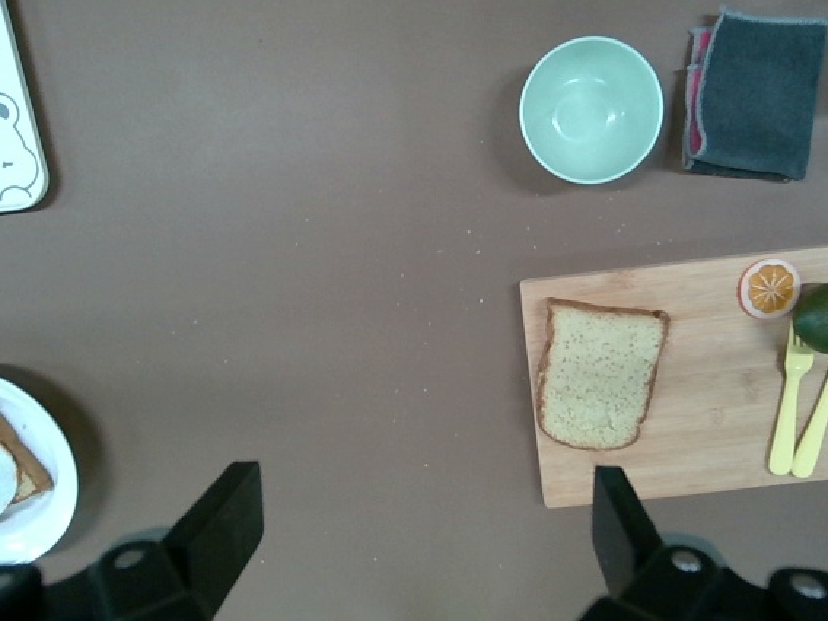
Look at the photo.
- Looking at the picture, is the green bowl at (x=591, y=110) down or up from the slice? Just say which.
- up
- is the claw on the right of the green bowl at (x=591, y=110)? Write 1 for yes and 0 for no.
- 0
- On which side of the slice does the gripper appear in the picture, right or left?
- left
